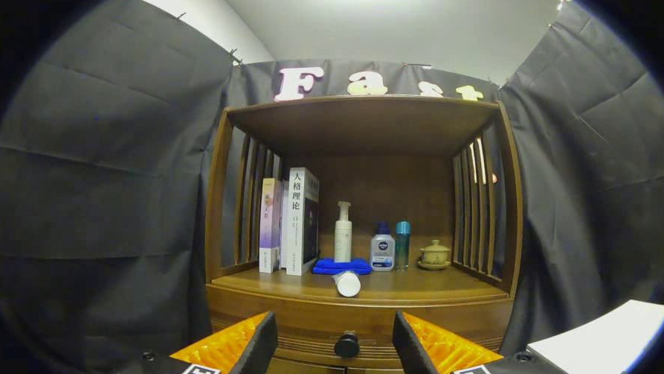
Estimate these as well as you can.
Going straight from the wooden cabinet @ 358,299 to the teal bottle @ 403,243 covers 279 millimetres.
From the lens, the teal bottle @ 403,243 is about 572 millimetres away.
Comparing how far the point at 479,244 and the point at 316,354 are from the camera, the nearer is the point at 316,354.
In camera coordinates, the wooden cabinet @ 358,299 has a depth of 332 millimetres.
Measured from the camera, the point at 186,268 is 771 millimetres away.
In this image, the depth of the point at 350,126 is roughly 542 millimetres.
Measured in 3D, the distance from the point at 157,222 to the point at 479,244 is 1037 millimetres.
